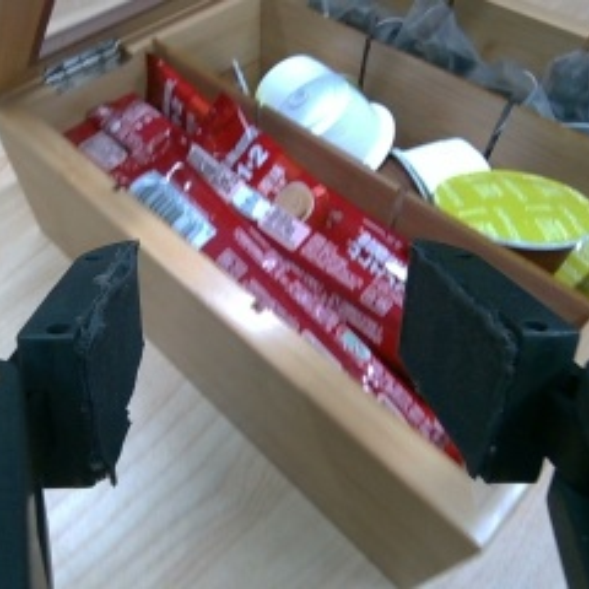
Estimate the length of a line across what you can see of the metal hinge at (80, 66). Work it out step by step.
Actual size ~ 3.7 cm
Endpoints: (48, 83), (121, 47)
Size in the image = sqrt((121 - 48)**2 + (83 - 47)**2) = 81 px
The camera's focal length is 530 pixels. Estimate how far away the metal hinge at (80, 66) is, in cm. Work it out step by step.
Depth = focal length * actual size / size in the image = 530 * 3.7 / 81 = 24.2 cm
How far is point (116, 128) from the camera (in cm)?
23.1
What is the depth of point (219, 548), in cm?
18.3
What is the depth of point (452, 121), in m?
0.229
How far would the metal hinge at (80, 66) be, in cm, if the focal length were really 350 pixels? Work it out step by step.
Depth = focal length * actual size / size in the image = 350 * 3.7 / 81 = 16.0 cm
